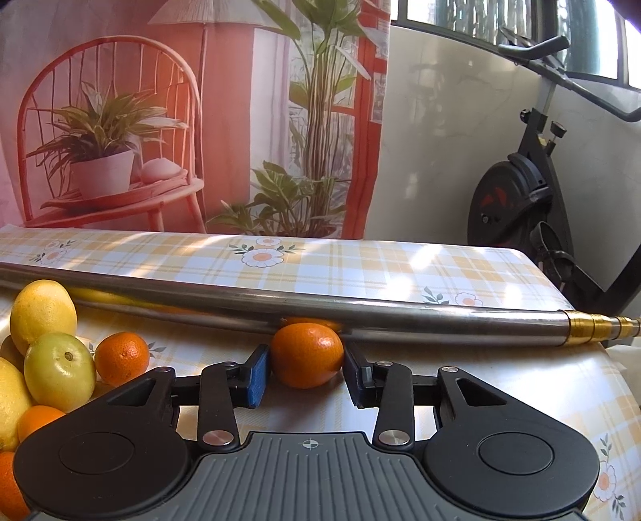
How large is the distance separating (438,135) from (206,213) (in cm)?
96.7

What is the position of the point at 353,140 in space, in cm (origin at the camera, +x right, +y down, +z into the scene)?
(12.4, -37.1, 72.5)

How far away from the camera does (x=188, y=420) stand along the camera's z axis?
0.126 m

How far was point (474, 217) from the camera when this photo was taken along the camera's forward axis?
41.40 inches

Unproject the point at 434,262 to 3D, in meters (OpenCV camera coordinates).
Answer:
(0.131, -0.018, 0.286)

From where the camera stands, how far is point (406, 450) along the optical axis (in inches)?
2.10

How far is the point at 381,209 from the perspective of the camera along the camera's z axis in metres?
1.228

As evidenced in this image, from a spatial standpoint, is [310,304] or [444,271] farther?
[444,271]

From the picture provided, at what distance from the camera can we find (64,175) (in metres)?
0.427

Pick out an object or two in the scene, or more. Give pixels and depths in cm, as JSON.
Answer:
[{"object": "long steel pipe", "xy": [281, 308], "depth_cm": 17.8}, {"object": "tangerine", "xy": [306, 354], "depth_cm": 13.0}]

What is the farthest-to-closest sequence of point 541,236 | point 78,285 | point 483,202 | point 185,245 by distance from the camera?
point 483,202
point 541,236
point 185,245
point 78,285

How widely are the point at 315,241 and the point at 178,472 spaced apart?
285 millimetres

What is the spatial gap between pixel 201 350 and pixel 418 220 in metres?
1.242

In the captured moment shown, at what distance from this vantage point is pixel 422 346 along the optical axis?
0.185 m

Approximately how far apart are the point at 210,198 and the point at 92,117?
0.337 meters

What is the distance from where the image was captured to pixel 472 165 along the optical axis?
3.523ft

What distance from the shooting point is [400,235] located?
1283mm

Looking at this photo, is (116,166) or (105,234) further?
(116,166)
